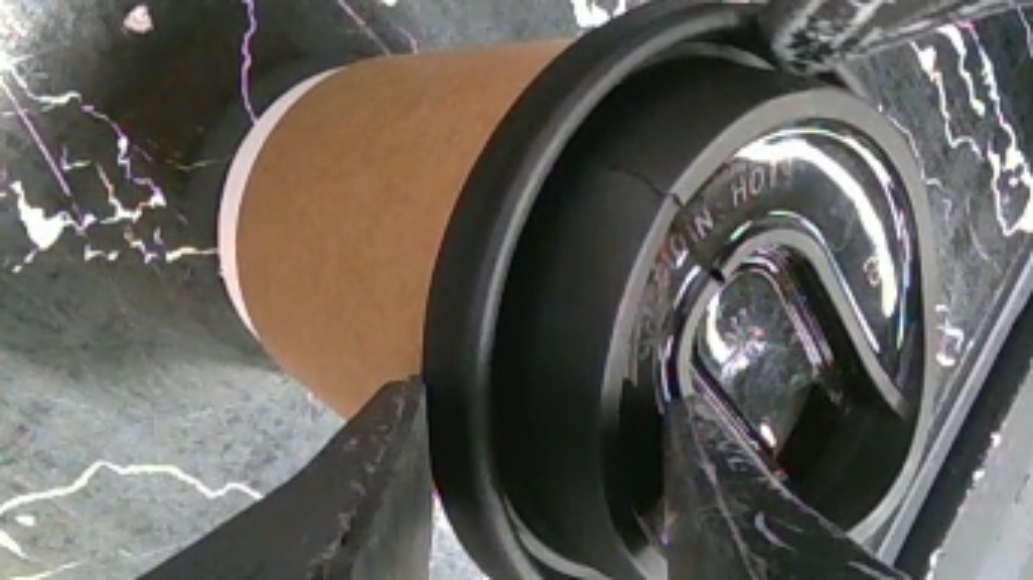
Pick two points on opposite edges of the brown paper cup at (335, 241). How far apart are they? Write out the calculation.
True span ≈ 5.7 cm
Edges: (278, 367), (422, 54)
Apparent span = √((422 − 278)² + (367 − 54)²) = 345 px
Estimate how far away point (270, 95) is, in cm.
21.2
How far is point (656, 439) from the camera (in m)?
0.15
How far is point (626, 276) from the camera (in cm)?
13.3
